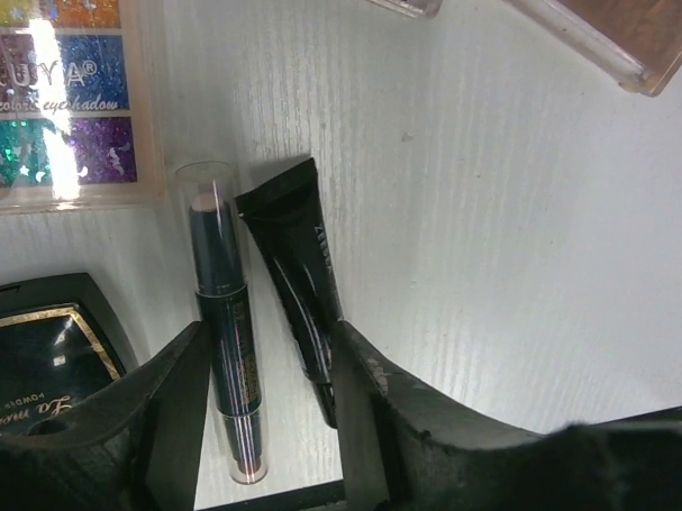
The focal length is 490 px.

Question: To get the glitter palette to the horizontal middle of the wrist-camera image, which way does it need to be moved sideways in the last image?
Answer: right

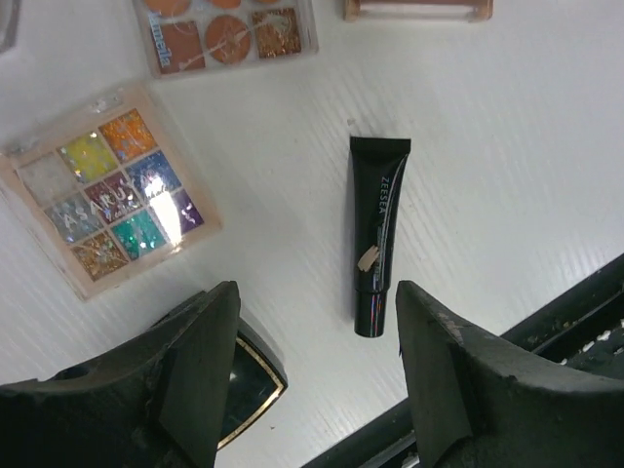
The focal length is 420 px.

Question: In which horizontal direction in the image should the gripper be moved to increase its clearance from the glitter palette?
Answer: right

